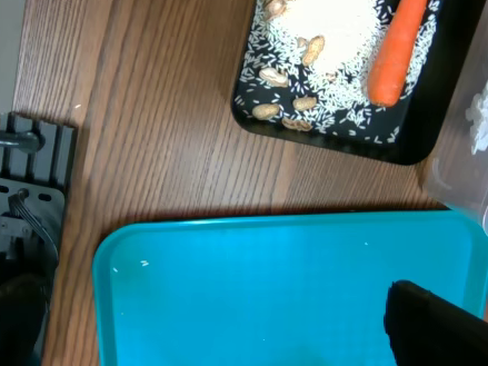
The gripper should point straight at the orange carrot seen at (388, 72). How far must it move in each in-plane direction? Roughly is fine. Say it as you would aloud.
Right by fifteen centimetres, then up by one centimetre.
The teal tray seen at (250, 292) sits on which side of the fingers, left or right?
Right.
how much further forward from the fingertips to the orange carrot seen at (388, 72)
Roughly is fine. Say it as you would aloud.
Twenty-four centimetres.
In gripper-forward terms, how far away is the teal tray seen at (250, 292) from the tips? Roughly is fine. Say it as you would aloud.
Twenty-one centimetres.
